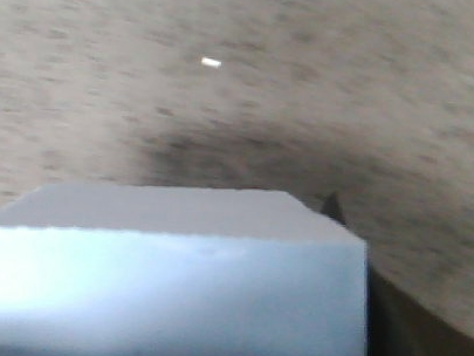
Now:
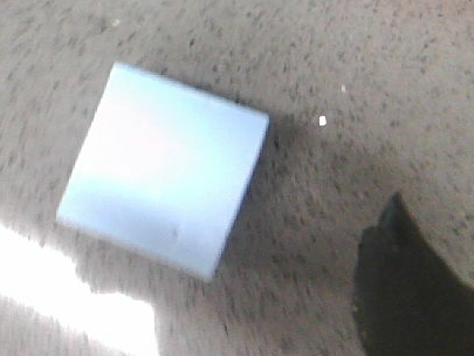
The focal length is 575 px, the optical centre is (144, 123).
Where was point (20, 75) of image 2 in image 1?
out of view
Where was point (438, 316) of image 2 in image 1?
on the gripper
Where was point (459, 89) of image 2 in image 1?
out of view
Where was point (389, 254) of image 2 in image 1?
on the gripper
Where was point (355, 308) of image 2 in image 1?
on the gripper
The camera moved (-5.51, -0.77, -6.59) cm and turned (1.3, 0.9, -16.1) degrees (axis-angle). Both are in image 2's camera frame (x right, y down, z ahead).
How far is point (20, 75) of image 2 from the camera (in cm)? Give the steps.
Match in image 1: out of view, so can't triangulate
Depth ≈ 26.6 cm
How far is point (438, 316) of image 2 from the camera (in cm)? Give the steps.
Match in image 1: it moves with the camera, so can't triangulate
Depth ≈ 8.6 cm
